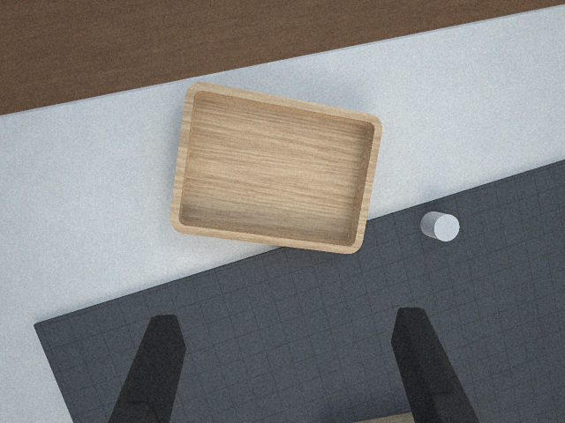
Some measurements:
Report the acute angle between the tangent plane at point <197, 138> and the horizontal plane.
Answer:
Around 1 degree.
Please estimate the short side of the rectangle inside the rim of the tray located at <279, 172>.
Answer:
Around 0.08 meters.
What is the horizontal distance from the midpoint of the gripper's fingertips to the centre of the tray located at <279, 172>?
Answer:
Around 0.05 meters.
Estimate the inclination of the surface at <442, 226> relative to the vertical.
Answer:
Around 90 degrees.
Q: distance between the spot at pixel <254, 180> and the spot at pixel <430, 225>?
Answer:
Around 0.12 meters.
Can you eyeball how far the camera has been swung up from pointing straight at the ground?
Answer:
Around 11 degrees.
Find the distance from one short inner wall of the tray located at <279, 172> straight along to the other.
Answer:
Around 0.11 meters.
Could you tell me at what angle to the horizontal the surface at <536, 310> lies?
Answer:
Around 0 degrees.
